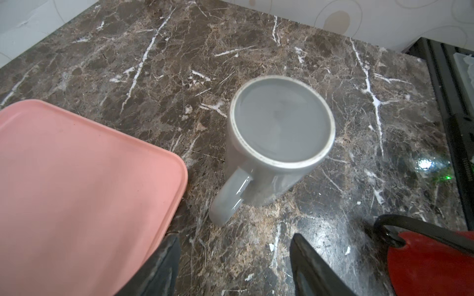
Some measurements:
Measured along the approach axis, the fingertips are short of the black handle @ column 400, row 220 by 4.9 cm.
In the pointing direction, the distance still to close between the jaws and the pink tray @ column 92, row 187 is 9.4 cm.
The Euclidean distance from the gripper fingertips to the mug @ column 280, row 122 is 7.8 cm.
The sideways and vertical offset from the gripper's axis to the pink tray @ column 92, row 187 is 16.4 cm to the left and 3.8 cm down.
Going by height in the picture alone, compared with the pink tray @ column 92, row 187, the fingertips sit lower.
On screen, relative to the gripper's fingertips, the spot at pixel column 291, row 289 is lower.
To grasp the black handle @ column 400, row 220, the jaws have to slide right.
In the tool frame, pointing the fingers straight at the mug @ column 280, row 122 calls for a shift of 3.3 cm to the right and 5.0 cm up.
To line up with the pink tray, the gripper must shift left.
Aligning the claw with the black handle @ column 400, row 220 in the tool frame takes 16.1 cm to the right and 4.2 cm down.
